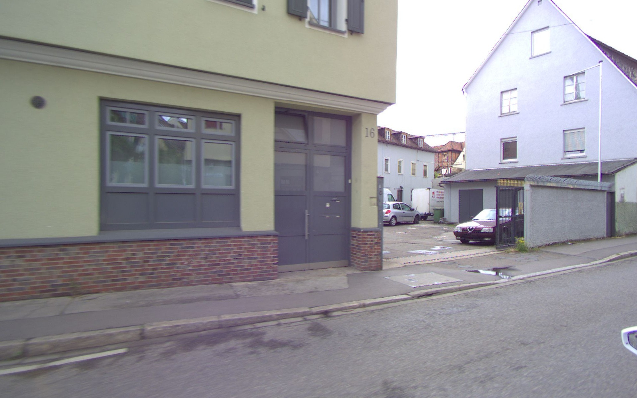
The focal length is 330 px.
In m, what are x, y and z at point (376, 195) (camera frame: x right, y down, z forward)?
(1.25, -0.13, 7.34)

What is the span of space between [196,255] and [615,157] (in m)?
22.8

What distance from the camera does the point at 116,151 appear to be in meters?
5.58

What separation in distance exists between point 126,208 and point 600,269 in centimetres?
1054

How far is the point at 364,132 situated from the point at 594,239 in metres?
12.2

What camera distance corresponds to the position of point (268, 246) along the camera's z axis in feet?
20.3

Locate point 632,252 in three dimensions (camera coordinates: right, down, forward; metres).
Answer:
(10.70, 1.69, 11.24)

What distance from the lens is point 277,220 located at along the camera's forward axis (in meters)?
6.62

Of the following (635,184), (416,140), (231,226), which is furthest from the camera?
(416,140)

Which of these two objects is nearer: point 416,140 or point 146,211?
point 146,211

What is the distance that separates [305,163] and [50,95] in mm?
4305

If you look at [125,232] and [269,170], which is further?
[269,170]

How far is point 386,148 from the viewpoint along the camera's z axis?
3155 cm

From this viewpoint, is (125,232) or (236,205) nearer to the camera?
(125,232)

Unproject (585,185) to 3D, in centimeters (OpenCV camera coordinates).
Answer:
(1162, -68, 1436)

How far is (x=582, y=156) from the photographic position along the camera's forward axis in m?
19.5

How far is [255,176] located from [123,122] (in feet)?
7.52

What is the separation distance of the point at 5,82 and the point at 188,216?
9.97 feet

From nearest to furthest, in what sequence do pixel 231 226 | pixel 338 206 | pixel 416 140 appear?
pixel 231 226, pixel 338 206, pixel 416 140

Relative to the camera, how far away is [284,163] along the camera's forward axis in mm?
6779

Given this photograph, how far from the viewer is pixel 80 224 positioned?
4955mm

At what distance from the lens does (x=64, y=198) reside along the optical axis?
4859mm

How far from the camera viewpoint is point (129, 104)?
5.33 meters
